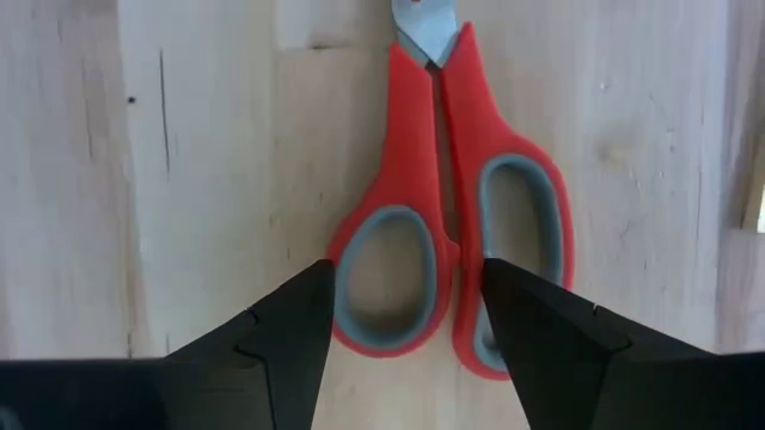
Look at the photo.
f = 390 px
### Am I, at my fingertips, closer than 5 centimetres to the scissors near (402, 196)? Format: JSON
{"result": true}

